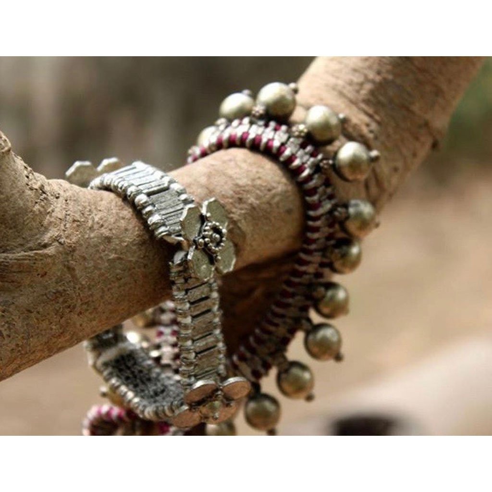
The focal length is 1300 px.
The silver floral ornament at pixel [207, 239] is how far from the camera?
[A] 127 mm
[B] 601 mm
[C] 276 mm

C

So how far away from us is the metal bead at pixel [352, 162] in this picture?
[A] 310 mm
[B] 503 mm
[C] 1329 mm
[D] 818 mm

A

